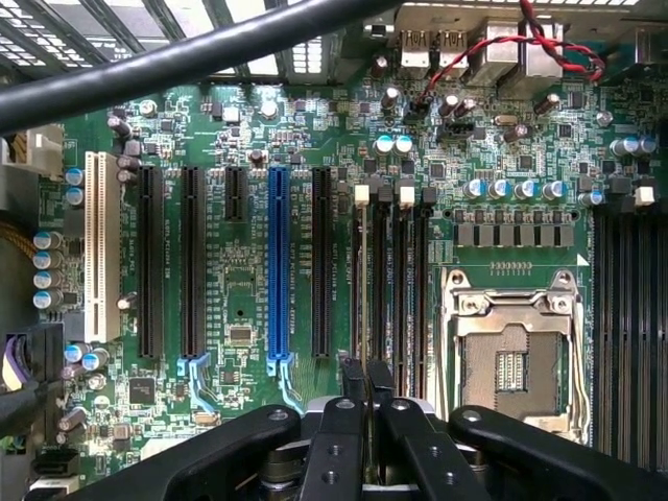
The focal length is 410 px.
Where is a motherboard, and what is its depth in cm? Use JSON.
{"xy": [242, 239], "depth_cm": 20.2}
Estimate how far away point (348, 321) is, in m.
0.204
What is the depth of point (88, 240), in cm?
18.3
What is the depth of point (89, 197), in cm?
18.3
